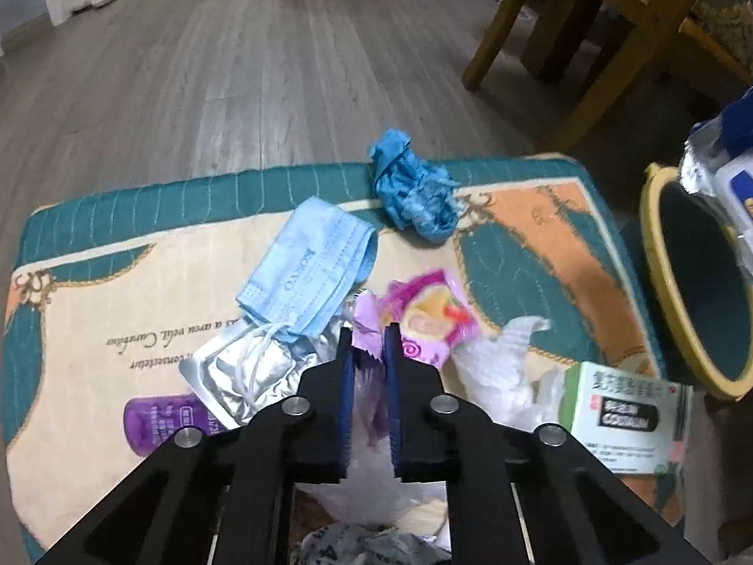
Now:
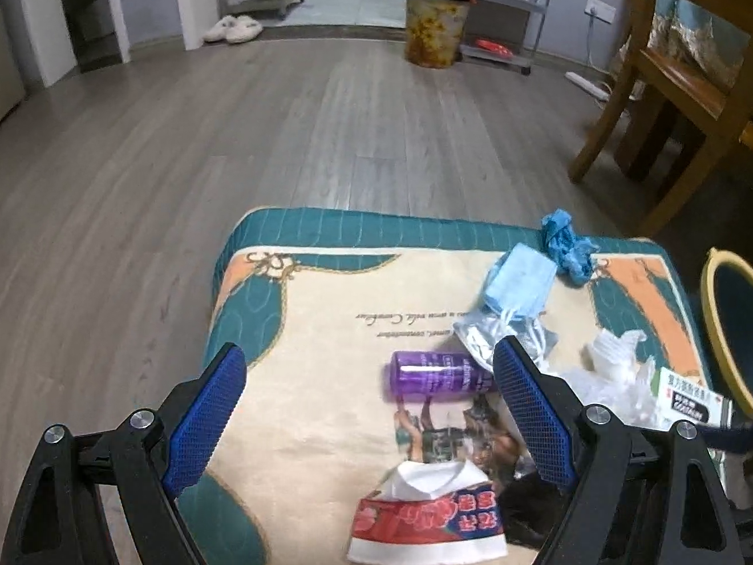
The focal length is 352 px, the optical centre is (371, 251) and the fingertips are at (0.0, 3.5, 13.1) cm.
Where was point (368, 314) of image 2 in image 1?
[119, 337]
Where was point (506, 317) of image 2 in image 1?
[272, 335]
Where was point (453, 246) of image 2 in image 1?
[227, 216]
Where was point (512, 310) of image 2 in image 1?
[283, 322]
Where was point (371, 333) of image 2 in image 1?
[123, 364]
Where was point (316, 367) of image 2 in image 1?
[64, 421]
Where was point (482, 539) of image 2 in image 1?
out of view
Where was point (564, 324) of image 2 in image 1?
[409, 313]
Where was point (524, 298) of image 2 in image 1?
[307, 298]
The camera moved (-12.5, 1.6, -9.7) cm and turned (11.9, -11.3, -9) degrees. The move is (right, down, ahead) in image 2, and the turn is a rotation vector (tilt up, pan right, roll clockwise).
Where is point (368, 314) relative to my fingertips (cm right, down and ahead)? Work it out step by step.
Same point in image 1: (119, 337)
Lens distortion: too large to triangulate
Estimated depth ≈ 28.0 cm
Right of the camera = (x − centre x) × depth ÷ focal length = (368 − 371) × 28.0 ÷ 352 = -0.2 cm
Down from the camera = (y − centre y) × depth ÷ focal length = (314 − 251) × 28.0 ÷ 352 = 5.0 cm
From the fingertips = (right, down, depth) − fingertips = (-0.2, 5.0, 28.0) − (0.0, 3.5, 13.1) = (-0.2, 1.5, 14.9) cm
Between the fingers? no
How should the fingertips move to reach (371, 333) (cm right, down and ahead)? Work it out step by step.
Same point in image 1: (123, 364)
Lens distortion: too large to triangulate
Estimated depth ≈ 27.0 cm
Right of the camera = (x − centre x) × depth ÷ focal length = (371 − 371) × 27.0 ÷ 352 = 0.0 cm
Down from the camera = (y − centre y) × depth ÷ focal length = (333 − 251) × 27.0 ÷ 352 = 6.3 cm
From the fingertips = (right, down, depth) − fingertips = (0.0, 6.3, 27.0) − (0.0, 3.5, 13.1) = (0.0, 2.8, 13.9) cm
Between the fingers? no
